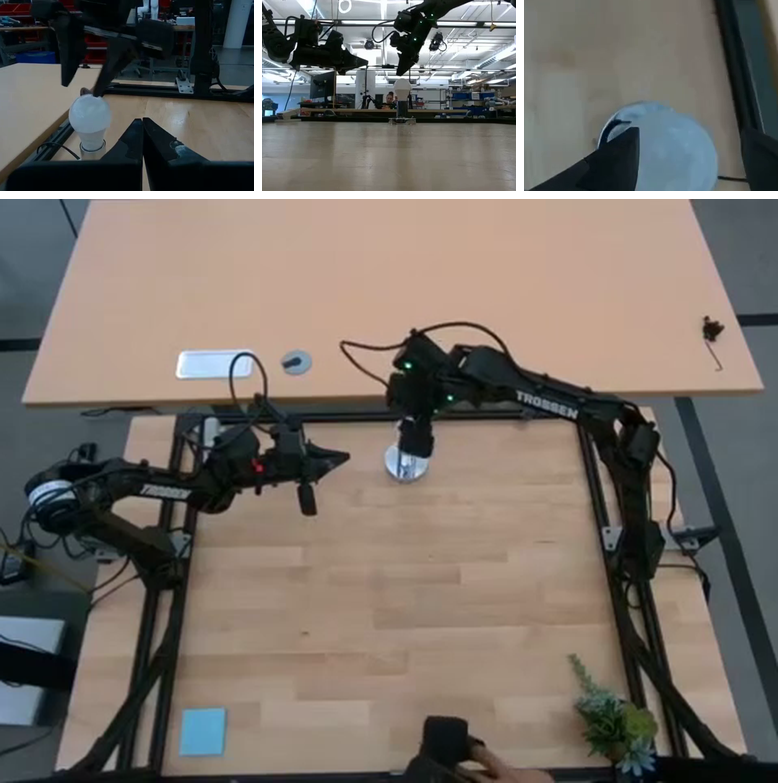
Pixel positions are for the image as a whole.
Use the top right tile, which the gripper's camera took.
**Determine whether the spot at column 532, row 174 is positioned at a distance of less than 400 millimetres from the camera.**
Yes.

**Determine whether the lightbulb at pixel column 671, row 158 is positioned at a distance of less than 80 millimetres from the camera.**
No.

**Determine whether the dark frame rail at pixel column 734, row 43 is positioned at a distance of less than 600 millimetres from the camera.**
Yes.

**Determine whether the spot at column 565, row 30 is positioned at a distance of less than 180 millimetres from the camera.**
No.

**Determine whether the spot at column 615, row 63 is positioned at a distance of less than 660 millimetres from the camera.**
Yes.

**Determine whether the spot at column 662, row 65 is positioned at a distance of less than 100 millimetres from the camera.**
No.

